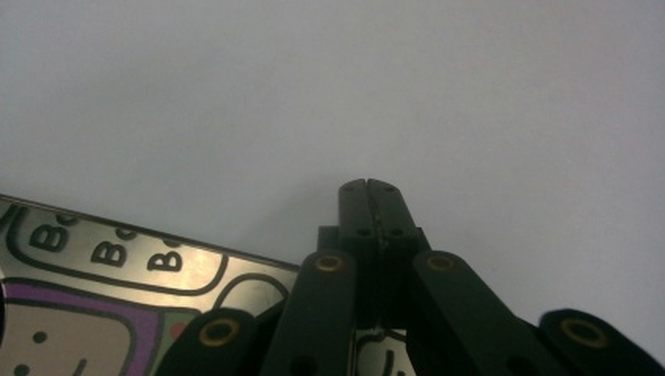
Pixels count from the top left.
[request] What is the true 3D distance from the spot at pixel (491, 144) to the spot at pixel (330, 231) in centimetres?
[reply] around 8.7 centimeters
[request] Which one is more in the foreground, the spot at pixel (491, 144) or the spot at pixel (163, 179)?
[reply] the spot at pixel (163, 179)
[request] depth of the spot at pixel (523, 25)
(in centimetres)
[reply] around 16.4 centimeters
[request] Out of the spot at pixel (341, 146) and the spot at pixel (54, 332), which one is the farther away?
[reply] the spot at pixel (341, 146)
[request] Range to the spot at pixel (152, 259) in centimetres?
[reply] around 8.1 centimeters
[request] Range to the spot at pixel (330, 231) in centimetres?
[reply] around 8.4 centimeters
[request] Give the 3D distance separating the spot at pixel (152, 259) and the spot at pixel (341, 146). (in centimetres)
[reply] around 7.0 centimeters
